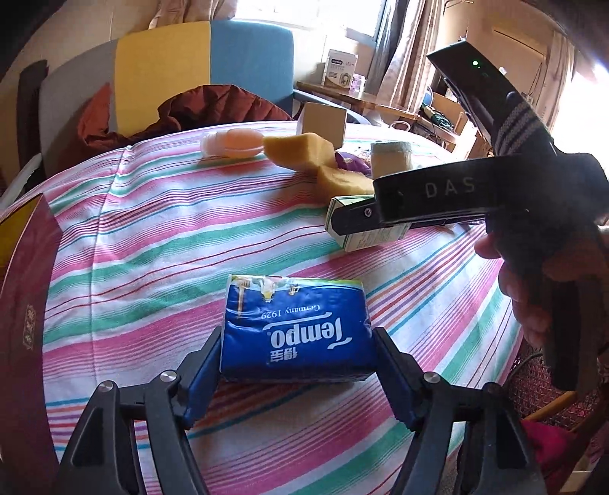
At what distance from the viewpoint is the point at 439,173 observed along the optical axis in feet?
0.24

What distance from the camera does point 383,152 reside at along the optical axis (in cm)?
23.2

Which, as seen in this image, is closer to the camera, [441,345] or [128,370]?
[128,370]

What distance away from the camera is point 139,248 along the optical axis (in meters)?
0.15

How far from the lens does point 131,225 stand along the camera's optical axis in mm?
170

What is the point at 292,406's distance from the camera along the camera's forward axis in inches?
4.04

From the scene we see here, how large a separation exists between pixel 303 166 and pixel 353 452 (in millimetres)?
233

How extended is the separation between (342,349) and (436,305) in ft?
0.37

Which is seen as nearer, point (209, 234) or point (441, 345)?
point (441, 345)

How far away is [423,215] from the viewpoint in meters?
0.08

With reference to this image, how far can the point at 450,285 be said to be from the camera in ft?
0.59

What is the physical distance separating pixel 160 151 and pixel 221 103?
298 millimetres

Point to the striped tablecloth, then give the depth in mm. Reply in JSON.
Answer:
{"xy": [152, 236], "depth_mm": 165}

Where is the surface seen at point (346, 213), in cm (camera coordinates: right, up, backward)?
(3.0, 3.3, -14.3)

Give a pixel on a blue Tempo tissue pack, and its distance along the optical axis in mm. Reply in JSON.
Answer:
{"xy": [297, 328], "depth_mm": 100}

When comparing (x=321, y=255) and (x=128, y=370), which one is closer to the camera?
(x=128, y=370)

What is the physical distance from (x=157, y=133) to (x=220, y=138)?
0.41 m

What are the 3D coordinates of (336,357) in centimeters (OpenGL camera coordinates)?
(1.6, -3.9, -9.4)

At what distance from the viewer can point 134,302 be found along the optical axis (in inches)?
4.91
